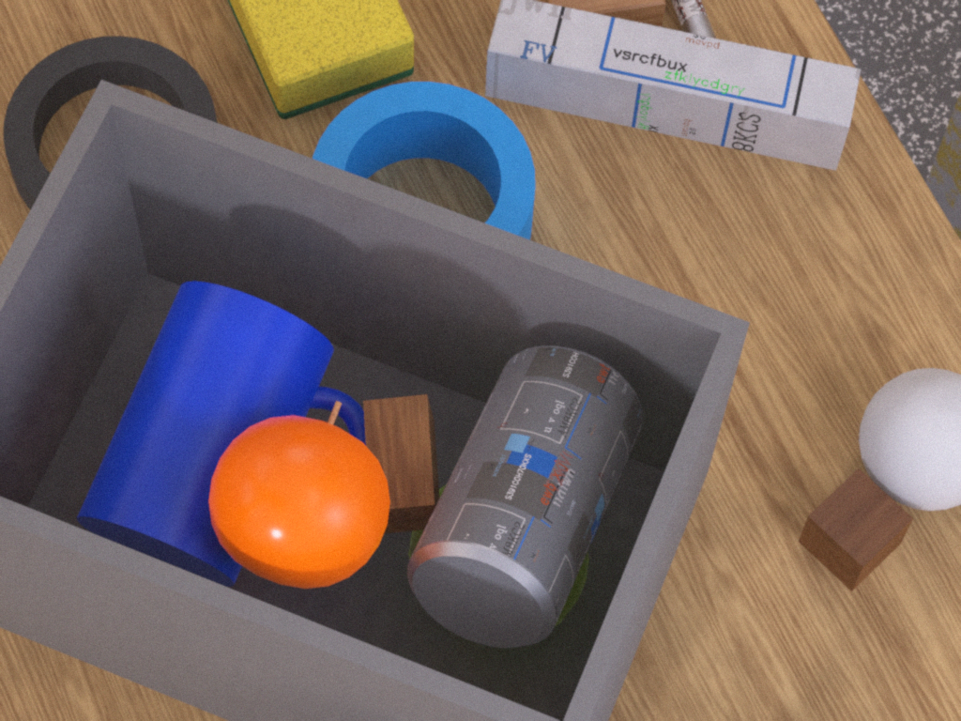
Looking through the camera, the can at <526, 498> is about 1066 millimetres away.
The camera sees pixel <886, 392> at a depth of 1203 millimetres.
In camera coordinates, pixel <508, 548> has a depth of 1049 millimetres.
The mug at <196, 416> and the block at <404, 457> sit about 90 millimetres from each other.
